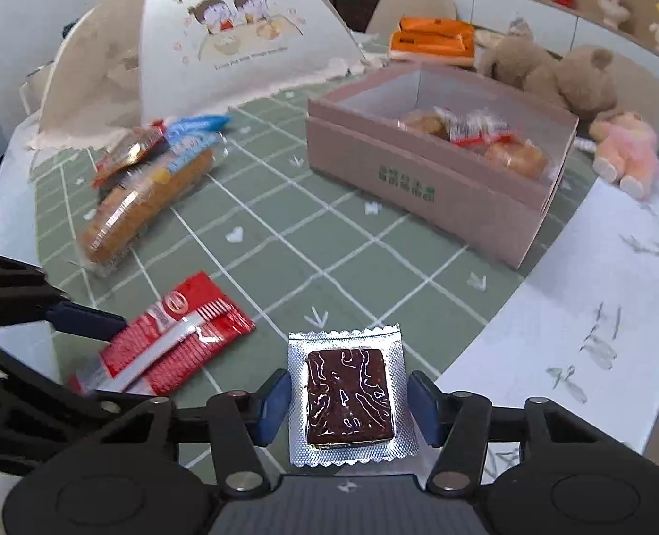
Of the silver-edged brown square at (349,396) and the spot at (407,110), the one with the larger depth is the spot at (407,110).
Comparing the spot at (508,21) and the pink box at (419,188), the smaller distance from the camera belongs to the pink box at (419,188).
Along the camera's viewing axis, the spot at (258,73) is 17.6 inches out.
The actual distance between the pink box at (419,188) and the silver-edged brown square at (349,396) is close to 6.6 inches.
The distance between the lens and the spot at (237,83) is 17.1 inches.
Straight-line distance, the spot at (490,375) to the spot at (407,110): 12.8 inches.
